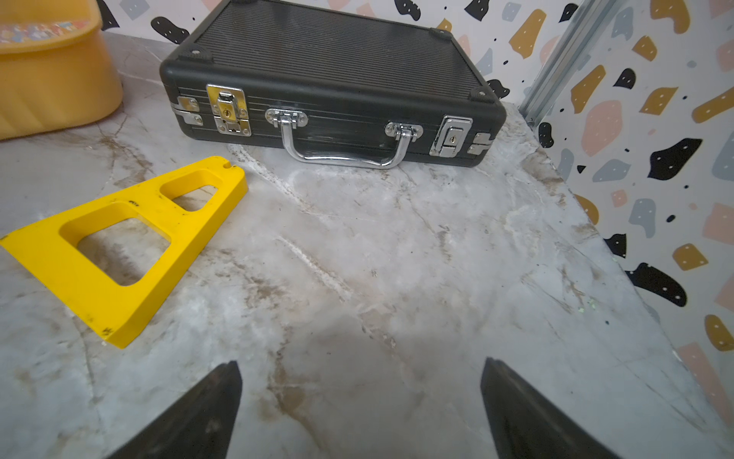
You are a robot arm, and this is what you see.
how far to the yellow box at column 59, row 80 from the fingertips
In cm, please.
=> ~29.8 centimeters.
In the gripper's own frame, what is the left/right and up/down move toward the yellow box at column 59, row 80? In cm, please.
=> 23.4 centimeters to the left, 9.5 centimeters up.
